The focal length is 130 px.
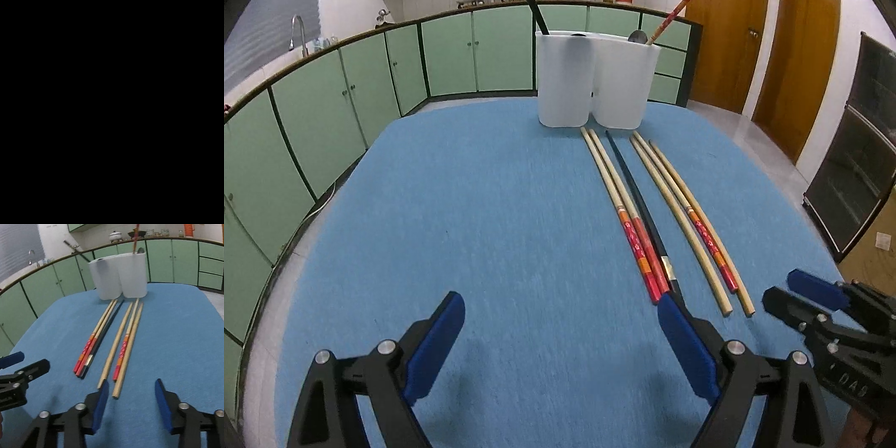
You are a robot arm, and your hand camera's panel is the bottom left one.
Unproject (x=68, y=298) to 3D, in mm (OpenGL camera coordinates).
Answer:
(-180, 155, -493)

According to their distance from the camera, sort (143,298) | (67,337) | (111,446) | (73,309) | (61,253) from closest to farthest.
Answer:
(111,446) < (67,337) < (143,298) < (73,309) < (61,253)

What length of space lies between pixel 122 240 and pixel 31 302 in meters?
1.71

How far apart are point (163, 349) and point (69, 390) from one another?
14.6 centimetres

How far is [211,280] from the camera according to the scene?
1.25m

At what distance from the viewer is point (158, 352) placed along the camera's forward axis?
0.561ft

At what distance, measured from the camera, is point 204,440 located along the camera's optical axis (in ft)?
0.22

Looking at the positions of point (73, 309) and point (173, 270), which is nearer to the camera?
point (73, 309)

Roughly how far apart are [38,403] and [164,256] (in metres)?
1.94

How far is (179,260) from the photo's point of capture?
1.34 m

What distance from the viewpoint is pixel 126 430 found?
10.2cm

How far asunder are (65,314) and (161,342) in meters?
0.30

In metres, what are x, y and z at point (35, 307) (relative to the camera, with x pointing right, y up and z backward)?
(-0.916, 0.353, -1.286)

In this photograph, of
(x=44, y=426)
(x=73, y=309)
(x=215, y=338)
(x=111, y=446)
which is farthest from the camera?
(x=73, y=309)

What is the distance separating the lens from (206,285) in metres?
1.34

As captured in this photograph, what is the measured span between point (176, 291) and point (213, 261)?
62.82 inches

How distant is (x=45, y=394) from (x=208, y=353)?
0.25m

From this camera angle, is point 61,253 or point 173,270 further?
point 61,253

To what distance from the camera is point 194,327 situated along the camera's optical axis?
0.19m

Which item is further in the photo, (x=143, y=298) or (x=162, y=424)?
(x=143, y=298)

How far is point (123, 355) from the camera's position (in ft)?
0.59

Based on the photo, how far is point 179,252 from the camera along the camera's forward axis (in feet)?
4.14

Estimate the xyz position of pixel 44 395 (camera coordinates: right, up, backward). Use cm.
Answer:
(-10.8, -8.6, -16.2)
